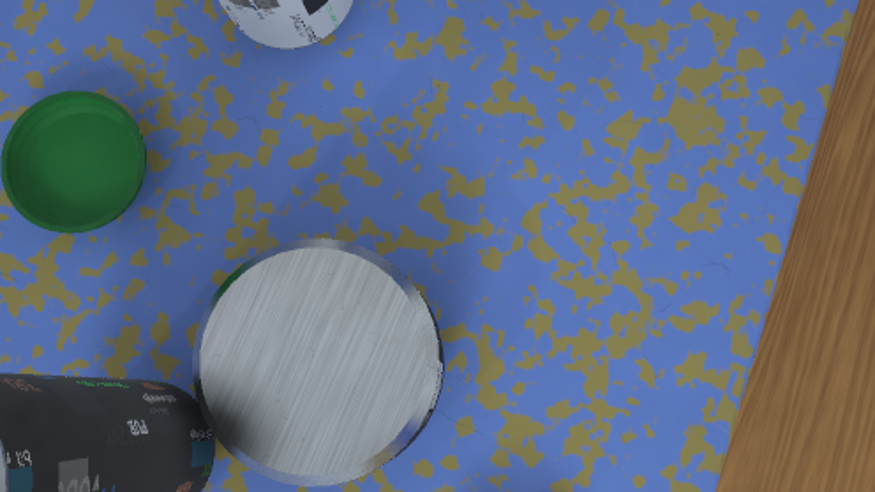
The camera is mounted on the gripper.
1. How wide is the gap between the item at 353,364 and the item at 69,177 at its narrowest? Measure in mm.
56
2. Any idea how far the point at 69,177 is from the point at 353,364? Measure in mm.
144
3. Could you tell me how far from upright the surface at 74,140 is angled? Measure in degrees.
90
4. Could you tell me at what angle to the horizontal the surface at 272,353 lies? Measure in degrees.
0
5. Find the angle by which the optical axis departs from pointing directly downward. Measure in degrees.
12
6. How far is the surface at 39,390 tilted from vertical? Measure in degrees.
0
